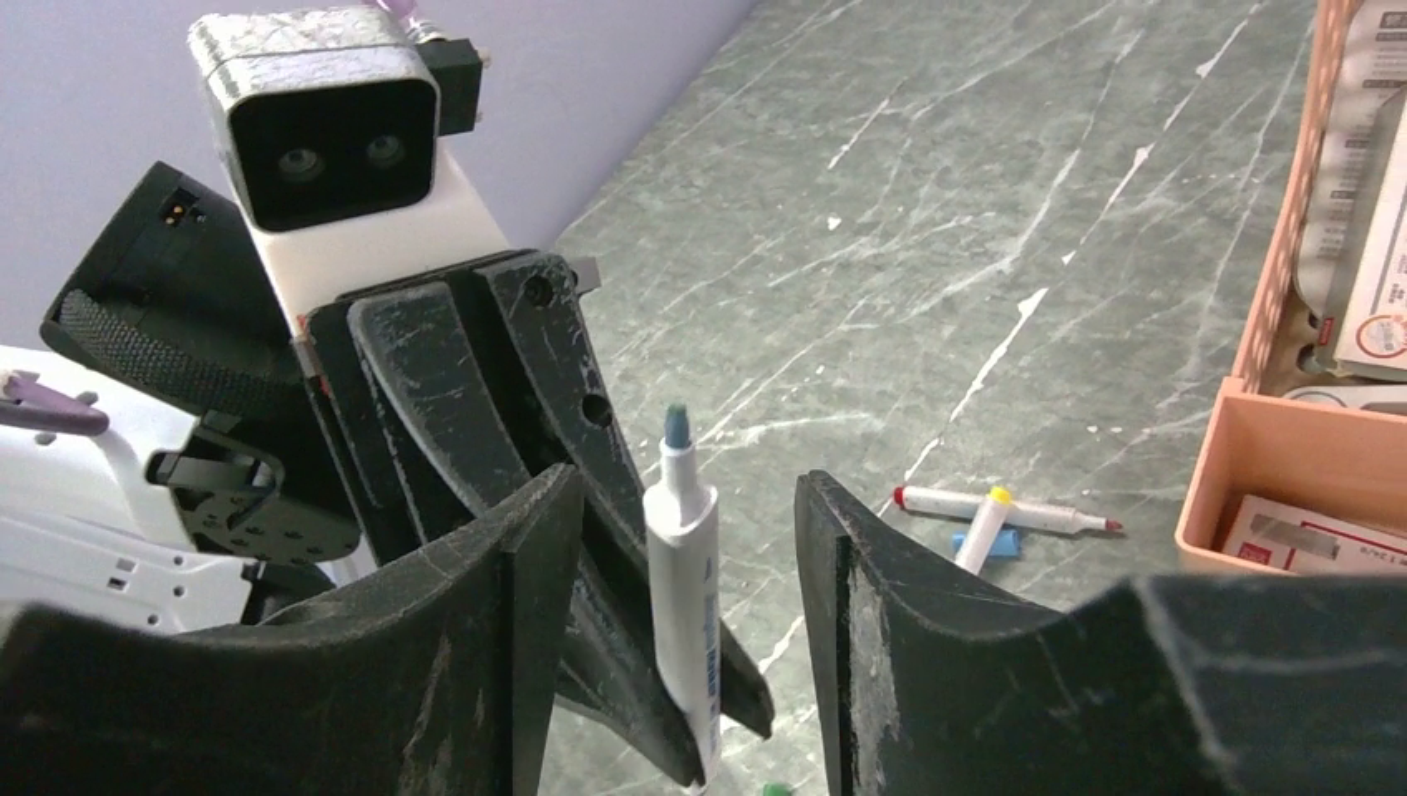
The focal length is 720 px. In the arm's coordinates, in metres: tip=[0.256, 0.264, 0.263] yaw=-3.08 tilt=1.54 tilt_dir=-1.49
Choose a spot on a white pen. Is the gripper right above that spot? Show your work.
White pen: at (681, 498)
Spot straight below the gripper: (992, 737)
Error right in the picture ~ 0.010 m (as if seen from straight overhead; perspective puts the point's pixel left of the landing spot)
Error up in the picture ~ -0.015 m (as if seen from straight overhead; perspective puts the point's pixel above the landing spot)
Picture right, in the arm's axes = (cos(yaw), sin(yaw)) = (cos(-3.08), sin(-3.08)) = (-0.998, -0.062)
Picture up, in the arm's axes = (-sin(yaw), cos(yaw)) = (0.062, -0.998)
Move = error right * picture right + error up * picture up = 0.010 * (-0.998, -0.062) + (-0.015) * (0.062, -0.998) = (-0.011, 0.014) m
Goal = tip + move = (0.256, 0.264) + (-0.011, 0.014) = (0.245, 0.278) m
Distance to move = sqrt((-0.011)**2 + 0.014**2) = 0.018 m
Lined up (within 0.02 m)? 0.018 < 0.02, so yes
